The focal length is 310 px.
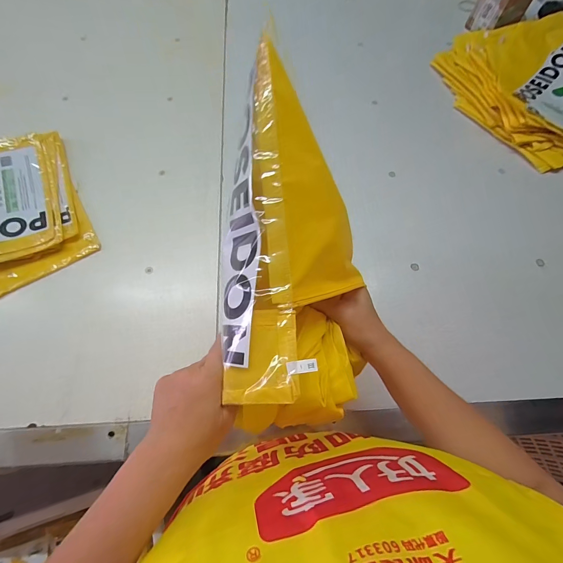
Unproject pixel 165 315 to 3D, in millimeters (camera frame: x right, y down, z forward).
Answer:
(-199, 57, 524)

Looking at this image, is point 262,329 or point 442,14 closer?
point 262,329

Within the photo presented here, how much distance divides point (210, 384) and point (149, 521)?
4.52 inches

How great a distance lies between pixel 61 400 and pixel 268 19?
1.01 meters

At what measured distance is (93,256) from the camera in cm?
55.6

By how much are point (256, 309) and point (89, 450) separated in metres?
0.41

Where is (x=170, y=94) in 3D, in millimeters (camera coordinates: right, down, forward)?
(-261, -439, 719)

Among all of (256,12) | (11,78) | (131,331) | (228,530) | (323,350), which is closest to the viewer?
(228,530)

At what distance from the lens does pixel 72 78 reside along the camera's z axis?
0.74 metres

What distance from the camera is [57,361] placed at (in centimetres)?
48.9

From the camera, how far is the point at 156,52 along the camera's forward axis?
787 mm

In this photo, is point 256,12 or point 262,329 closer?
point 262,329

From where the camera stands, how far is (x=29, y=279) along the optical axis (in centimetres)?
53.7

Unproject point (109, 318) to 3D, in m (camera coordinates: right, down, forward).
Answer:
(-0.289, 0.062, 0.516)

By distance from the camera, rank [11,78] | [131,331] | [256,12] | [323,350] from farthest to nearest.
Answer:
[256,12], [11,78], [131,331], [323,350]

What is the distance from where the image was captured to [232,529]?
216mm

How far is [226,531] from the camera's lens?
0.22 m

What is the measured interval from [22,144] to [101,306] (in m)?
0.40

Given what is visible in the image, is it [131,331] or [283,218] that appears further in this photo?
[131,331]

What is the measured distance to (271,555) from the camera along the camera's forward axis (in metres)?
0.19

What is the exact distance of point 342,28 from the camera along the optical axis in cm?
82.8

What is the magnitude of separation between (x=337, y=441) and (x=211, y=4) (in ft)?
3.67

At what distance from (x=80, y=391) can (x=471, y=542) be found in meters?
0.51
